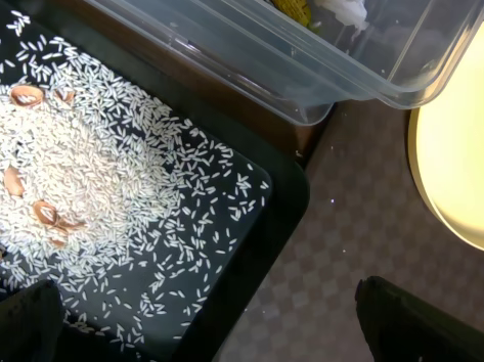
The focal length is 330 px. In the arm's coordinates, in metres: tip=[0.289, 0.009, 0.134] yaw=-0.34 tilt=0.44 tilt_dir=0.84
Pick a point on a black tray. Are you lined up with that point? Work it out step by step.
Black tray: at (237, 283)
Going straight down, the gripper lands at: (170, 215)
Offset right in the picture ≈ 0.047 m
Offset up in the picture ≈ -0.048 m
Picture right, in the arm's axes = (cos(yaw), sin(yaw)) = (cos(-0.34), sin(-0.34)) = (0.943, -0.333)
Picture up, in the arm's axes = (-sin(yaw), cos(yaw)) = (0.333, 0.943)
Move = offset right * picture right + offset up * picture up = 0.047 * (0.943, -0.333) + (-0.048) * (0.333, 0.943) = (0.028, -0.061) m
Goal = tip + move = (0.289, 0.009) + (0.028, -0.061) = (0.317, -0.052) m
Length of the move = sqrt(0.028^2 + (-0.061)^2) = 0.067 m
Lined up (within 0.02 m)? 0.067 >= 0.02, so no
